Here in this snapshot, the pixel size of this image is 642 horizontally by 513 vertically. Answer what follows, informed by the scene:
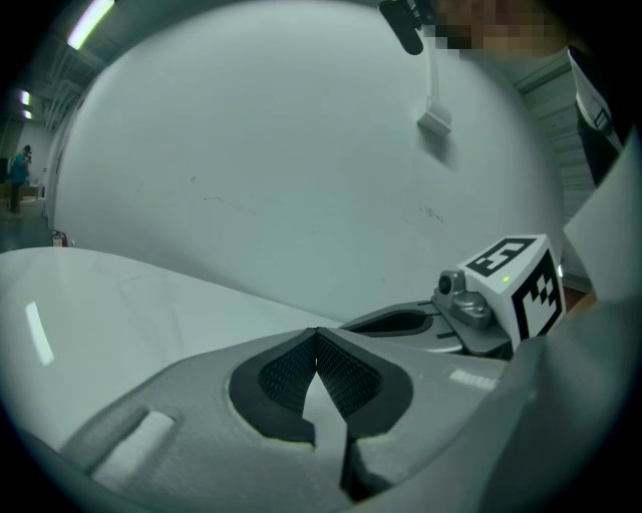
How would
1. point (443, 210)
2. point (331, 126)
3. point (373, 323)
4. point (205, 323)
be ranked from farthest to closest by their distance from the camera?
point (443, 210)
point (331, 126)
point (205, 323)
point (373, 323)

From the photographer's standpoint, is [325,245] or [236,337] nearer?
[236,337]

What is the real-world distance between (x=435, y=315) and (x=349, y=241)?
22.4 cm

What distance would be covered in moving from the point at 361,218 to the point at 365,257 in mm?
82

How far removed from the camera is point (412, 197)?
0.998ft

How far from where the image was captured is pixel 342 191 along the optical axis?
29.9 cm

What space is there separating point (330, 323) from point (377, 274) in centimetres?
15.6

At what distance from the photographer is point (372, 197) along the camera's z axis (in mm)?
302

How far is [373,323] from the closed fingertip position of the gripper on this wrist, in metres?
0.052

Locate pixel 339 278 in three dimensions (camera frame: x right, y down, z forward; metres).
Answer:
(0.043, 0.051, 0.327)

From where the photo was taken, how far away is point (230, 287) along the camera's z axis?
0.324 m

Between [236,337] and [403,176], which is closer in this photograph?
[236,337]

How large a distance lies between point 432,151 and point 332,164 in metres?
0.267

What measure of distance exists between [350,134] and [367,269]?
0.301m

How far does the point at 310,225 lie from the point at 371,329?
0.749 feet

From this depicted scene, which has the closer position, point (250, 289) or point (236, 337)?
point (236, 337)

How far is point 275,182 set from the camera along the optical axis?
29.2cm

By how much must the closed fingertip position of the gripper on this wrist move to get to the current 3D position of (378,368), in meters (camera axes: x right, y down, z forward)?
(0.018, -0.003, -0.054)

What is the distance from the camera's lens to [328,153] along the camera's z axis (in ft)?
0.936

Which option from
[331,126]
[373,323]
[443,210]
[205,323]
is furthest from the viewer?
[443,210]

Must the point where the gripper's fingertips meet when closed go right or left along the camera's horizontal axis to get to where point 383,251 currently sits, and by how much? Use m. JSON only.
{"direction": "right", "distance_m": 0.133}

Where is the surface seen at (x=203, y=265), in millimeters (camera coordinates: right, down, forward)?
(-281, 25, 313)

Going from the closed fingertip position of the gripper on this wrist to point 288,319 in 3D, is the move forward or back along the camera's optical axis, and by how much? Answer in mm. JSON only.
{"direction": "forward", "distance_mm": 187}

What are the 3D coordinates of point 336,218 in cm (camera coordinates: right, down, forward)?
(3.4, -7.4, 30.7)

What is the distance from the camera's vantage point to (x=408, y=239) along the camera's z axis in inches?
12.56

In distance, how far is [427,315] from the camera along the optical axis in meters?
0.115

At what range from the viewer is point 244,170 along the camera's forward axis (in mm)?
285
